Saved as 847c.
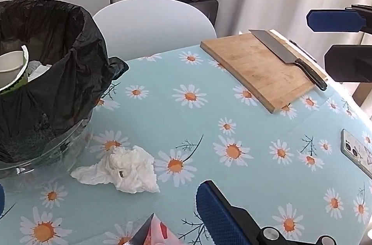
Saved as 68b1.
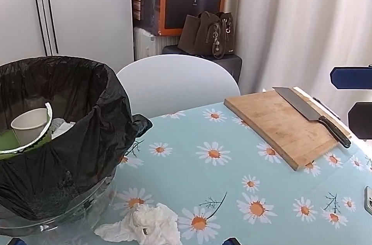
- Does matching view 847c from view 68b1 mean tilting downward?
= yes
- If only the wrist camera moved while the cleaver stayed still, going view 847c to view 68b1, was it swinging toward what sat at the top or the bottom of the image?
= the top
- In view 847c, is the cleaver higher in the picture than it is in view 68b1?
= yes
